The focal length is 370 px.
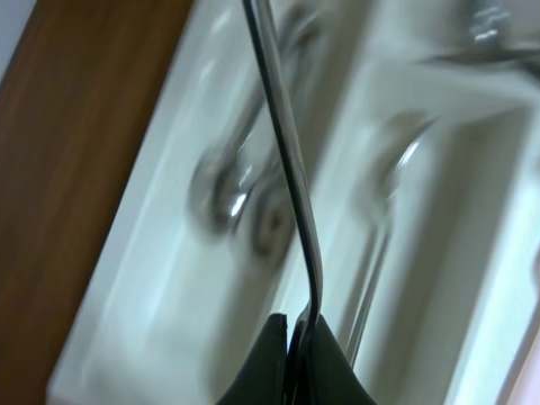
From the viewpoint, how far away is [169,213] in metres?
0.265

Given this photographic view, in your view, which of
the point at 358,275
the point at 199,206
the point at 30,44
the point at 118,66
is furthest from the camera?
the point at 30,44

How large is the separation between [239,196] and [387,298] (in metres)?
0.127

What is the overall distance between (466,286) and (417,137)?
0.104 m

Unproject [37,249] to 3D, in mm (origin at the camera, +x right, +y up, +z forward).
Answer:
(-190, -38, 315)

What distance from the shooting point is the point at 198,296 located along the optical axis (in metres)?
0.273

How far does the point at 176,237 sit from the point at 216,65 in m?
0.128

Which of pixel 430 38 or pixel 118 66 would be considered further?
pixel 118 66

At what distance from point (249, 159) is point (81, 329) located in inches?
6.12

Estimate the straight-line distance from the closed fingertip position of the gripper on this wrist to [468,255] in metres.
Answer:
0.159

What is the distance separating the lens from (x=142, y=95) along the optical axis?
0.304 metres

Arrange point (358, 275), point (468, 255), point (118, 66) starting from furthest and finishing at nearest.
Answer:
point (118, 66) → point (358, 275) → point (468, 255)

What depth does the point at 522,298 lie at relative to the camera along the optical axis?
0.219 metres

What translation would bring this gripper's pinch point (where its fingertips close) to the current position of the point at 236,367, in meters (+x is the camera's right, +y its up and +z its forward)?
(-0.030, -0.082, 0.163)

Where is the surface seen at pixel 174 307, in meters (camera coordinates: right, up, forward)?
(-0.070, -0.078, 0.277)

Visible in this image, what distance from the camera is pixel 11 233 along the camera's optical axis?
1.058 feet

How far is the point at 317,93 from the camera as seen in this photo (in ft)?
0.868

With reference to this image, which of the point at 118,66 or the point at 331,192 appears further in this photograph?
the point at 118,66

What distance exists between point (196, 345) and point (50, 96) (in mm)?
245

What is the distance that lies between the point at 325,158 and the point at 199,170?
108 millimetres

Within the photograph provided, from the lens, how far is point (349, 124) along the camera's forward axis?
228 mm

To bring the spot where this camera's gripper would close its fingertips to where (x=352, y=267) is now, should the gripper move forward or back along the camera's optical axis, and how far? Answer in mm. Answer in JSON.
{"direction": "forward", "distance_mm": 156}

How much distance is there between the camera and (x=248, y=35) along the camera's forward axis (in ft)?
0.931

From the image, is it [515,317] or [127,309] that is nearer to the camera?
[515,317]

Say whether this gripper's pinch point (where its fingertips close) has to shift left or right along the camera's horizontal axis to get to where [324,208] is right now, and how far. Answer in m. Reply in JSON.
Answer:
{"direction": "right", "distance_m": 0.030}

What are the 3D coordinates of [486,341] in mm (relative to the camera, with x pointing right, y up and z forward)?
(139, -89, 222)

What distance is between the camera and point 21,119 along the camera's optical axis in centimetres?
33.2
